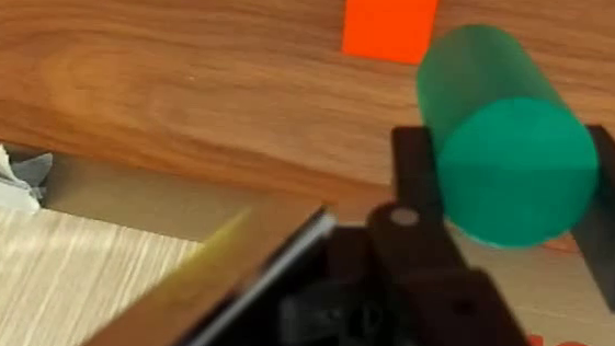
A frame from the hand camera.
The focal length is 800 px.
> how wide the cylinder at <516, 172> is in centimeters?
~2.7 centimetres
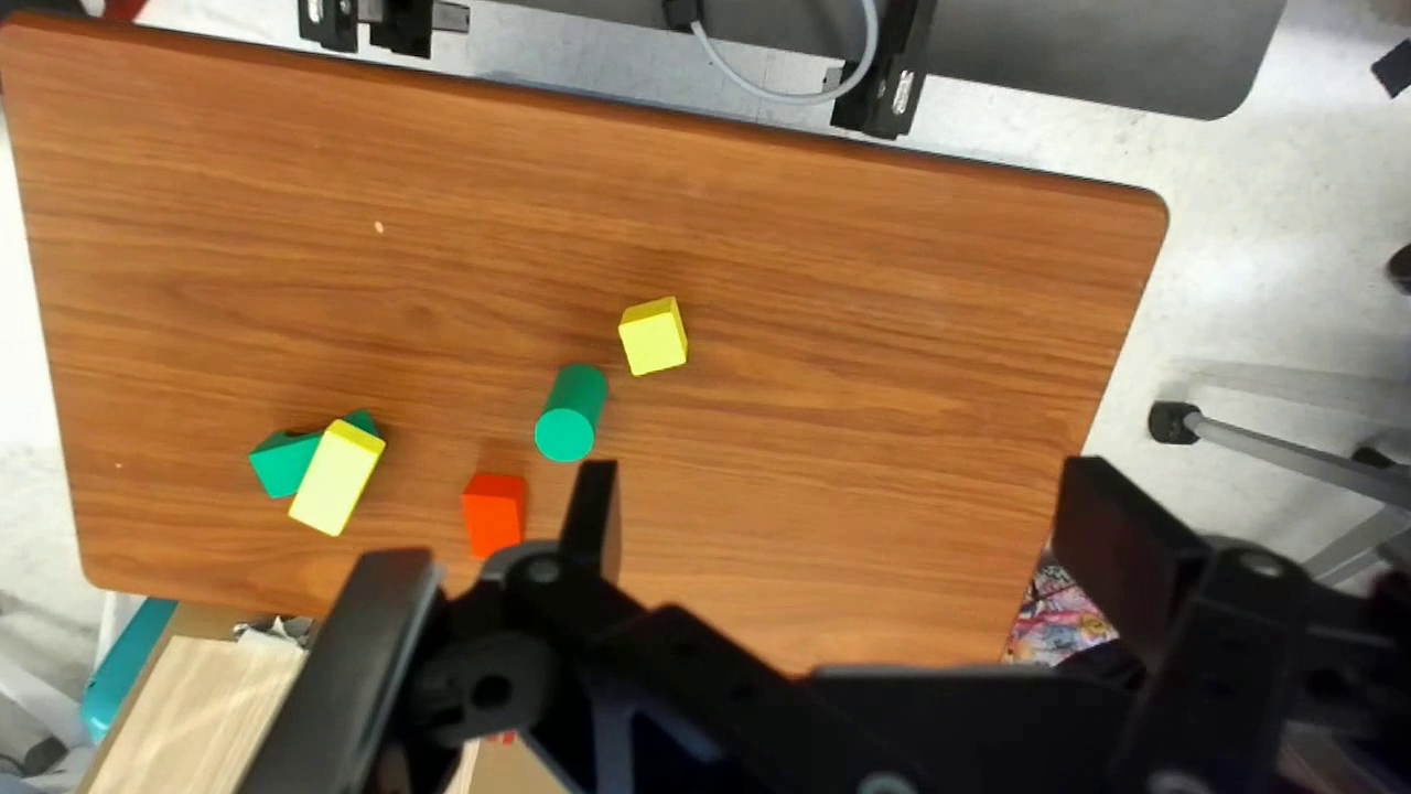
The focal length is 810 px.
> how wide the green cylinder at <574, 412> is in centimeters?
~2.7 centimetres
